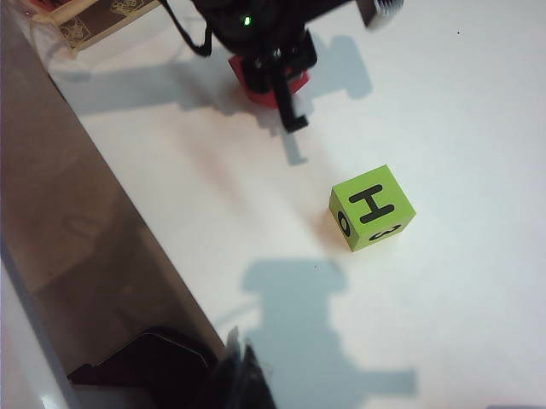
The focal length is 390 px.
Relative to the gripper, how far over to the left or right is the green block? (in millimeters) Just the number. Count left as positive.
-81
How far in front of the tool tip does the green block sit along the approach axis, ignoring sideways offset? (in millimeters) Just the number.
211
